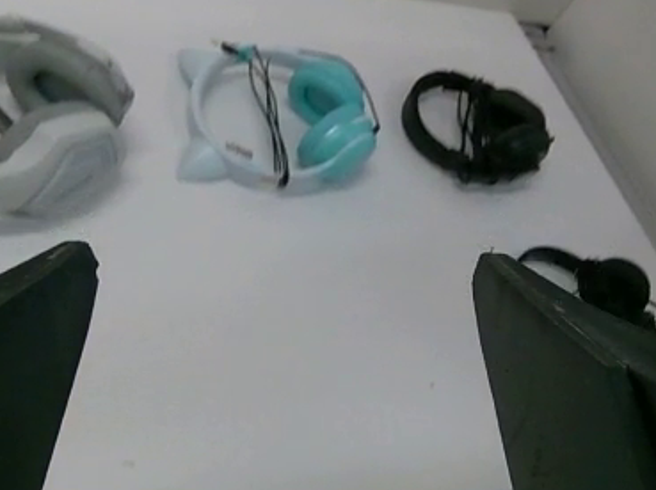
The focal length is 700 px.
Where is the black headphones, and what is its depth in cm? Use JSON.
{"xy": [505, 141], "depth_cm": 83.7}
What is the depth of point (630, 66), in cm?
106.4
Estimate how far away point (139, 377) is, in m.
0.559
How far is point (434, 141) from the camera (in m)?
0.829
